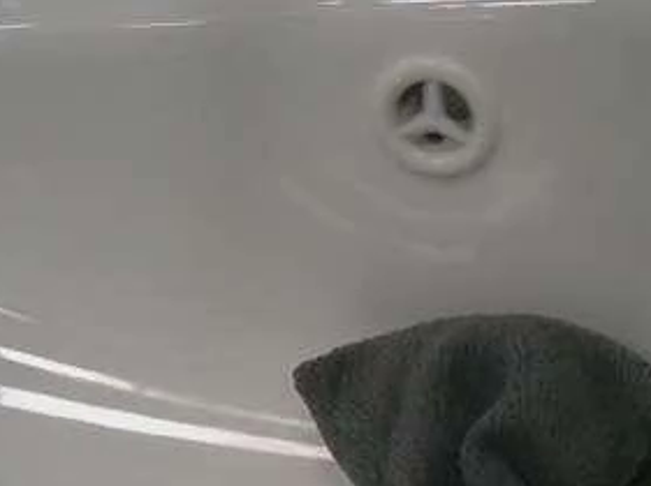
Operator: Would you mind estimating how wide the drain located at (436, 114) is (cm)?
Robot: Looks like 2.6 cm.
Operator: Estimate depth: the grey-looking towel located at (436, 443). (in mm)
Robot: Approximately 192 mm.
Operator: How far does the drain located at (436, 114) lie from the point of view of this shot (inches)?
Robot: It's roughly 7.9 in from the lens.
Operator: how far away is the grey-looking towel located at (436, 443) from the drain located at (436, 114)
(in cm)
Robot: approx 7.2 cm
